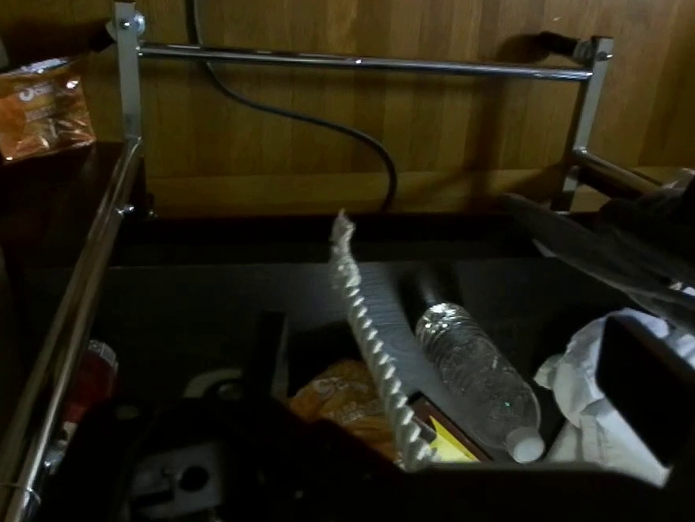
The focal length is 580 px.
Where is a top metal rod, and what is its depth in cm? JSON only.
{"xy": [153, 49], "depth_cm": 78.1}
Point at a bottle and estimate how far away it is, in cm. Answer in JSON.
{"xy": [480, 378], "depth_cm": 51.2}
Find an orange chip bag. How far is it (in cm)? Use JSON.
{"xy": [37, 108], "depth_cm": 81.8}
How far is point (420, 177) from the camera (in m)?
1.022
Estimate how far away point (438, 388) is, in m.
0.669
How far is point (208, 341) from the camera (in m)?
0.579
